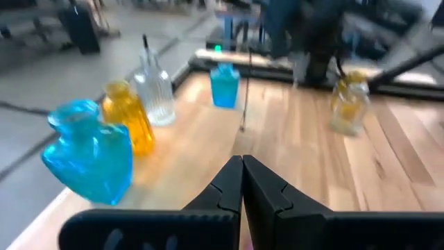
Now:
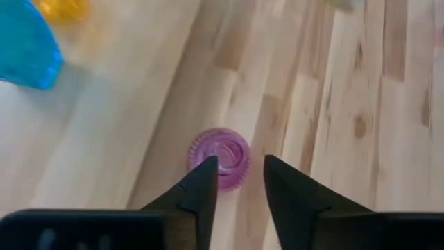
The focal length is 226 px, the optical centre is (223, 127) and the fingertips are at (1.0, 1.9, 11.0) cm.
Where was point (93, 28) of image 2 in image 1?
[156, 159]
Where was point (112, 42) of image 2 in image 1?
[171, 167]
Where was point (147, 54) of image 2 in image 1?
[197, 173]
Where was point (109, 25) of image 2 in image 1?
[169, 156]
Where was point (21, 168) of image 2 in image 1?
out of view
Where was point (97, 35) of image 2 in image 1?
[159, 163]
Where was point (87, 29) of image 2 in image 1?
[152, 160]
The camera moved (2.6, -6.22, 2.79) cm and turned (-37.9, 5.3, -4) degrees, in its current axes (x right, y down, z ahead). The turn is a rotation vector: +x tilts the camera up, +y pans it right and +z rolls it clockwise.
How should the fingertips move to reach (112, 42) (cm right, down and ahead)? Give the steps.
In image 1: (171, 167)
Lens distortion: small
With the camera's turn undone = (171, 167) rotated by (37.9, -5.3, 4) degrees = (143, 1)
Parallax in y = 1 − 42 = -41 px
Pixels from centre = 1 − 127 = -126 px
Depth = (focal length × move down − pixels from centre × move ahead) / parallax = (226 × (-6.22) − (-126) × 2.79) / (-41) = (-1405.72 − (-351.54)) / (-41) = -1054.18 / (-41) = 25.7 cm
Right of the camera ≈ -12.8 cm
Down from the camera ≈ -9.7 cm
From the fingertips = (right, down, depth) − fingertips = (-12.8, -9.7, 25.7) − (1.0, 1.9, 11.0) = (-13.8, -11.6, 14.7) cm
Between the fingers? no
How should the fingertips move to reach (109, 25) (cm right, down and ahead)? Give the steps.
In image 1: (169, 156)
Lens distortion: small
With the camera's turn undone = (169, 156) rotated by (37.9, -5.3, 4) degrees = (139, -14)
Parallax in y = -14 − 25 = -39 px
Pixels from centre = -14 − 127 = -141 px
Depth = (focal length × move down − pixels from centre × move ahead) / parallax = (226 × (-6.22) − (-141) × 2.79) / (-39) = (-1405.72 − (-393.39)) / (-39) = -1012.33 / (-39) = 26.0 cm
Right of the camera ≈ -13.3 cm
Down from the camera ≈ -11.9 cm
From the fingertips = (right, down, depth) − fingertips = (-13.3, -11.9, 26.0) − (1.0, 1.9, 11.0) = (-14.3, -13.8, 15.0) cm
Between the fingers? no
